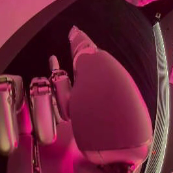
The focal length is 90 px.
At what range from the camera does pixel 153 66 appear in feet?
4.47

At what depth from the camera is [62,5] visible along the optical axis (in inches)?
12.28

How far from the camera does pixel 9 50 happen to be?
0.19 meters

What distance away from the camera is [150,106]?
1104 millimetres

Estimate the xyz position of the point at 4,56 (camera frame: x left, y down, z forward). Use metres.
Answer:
(0.239, -0.059, 0.177)

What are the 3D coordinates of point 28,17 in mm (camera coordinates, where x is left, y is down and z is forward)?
(164, -150, 177)

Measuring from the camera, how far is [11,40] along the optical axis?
172 millimetres

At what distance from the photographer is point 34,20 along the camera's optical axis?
8.55 inches

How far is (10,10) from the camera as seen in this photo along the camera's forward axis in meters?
0.11

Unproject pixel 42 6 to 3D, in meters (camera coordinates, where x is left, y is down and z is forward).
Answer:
(0.137, -0.194, 0.197)

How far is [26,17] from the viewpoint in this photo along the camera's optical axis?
17.1 centimetres

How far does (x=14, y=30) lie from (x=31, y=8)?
0.07m

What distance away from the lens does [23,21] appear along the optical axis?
16.8 centimetres
